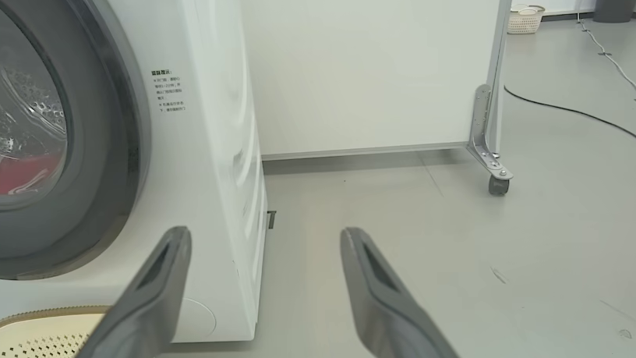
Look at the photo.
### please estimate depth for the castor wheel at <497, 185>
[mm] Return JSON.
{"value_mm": 958}

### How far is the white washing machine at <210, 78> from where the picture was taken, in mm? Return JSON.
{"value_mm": 438}

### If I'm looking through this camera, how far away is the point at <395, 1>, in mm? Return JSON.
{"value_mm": 941}

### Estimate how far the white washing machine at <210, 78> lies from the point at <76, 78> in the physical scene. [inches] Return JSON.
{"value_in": 5.6}

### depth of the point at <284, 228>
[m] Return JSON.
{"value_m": 0.888}

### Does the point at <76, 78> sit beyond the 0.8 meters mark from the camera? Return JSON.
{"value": false}

